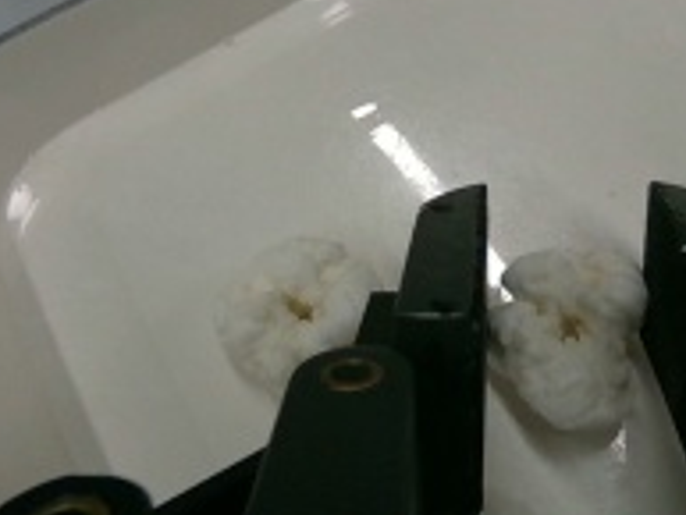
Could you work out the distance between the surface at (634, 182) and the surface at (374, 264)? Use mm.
44 millimeters

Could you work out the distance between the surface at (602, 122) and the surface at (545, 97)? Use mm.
11 millimeters

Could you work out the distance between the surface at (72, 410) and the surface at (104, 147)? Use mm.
47 millimeters

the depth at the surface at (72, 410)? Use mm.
125 millimeters

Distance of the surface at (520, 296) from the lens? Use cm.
10.4 centimeters

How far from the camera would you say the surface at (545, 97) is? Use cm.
12.9 centimeters

